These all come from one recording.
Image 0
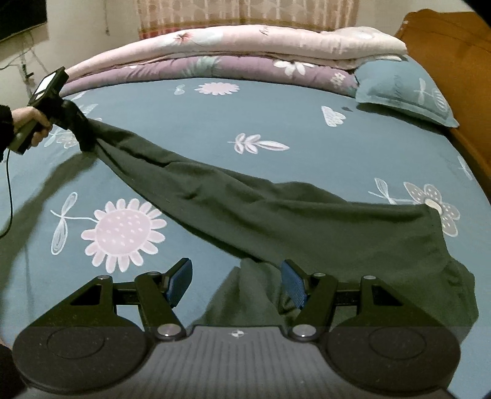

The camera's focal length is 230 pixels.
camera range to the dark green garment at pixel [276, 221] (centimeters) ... 31.5
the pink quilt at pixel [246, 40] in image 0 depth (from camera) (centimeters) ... 69.0
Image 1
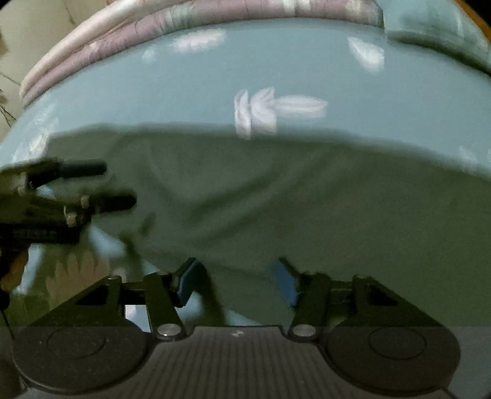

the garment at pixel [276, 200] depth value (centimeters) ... 19.1
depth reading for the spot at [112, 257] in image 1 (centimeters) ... 19.9
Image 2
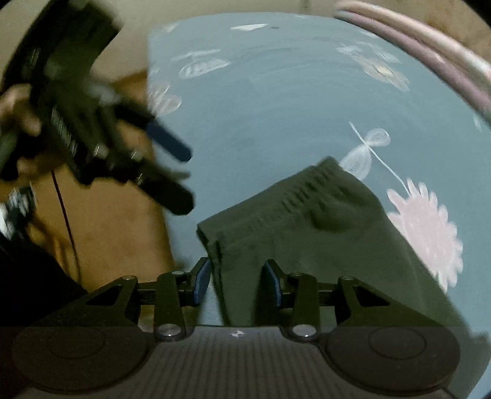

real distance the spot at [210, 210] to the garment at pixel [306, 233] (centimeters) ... 10.3
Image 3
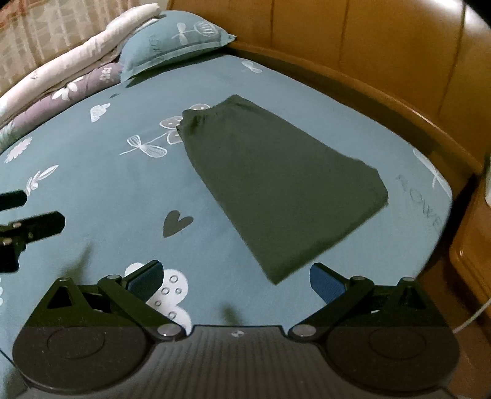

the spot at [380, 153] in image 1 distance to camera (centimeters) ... 19.4
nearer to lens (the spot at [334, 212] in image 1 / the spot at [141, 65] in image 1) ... spot at [334, 212] in image 1
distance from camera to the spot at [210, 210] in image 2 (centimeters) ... 24.1
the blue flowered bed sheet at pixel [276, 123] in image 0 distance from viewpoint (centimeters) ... 53.3
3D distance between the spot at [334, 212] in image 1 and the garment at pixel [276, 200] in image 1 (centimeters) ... 5.0
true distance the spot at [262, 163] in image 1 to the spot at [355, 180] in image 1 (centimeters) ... 8.9
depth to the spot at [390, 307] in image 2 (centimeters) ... 6.0
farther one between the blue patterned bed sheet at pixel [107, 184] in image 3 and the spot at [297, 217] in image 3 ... blue patterned bed sheet at pixel [107, 184] in image 3
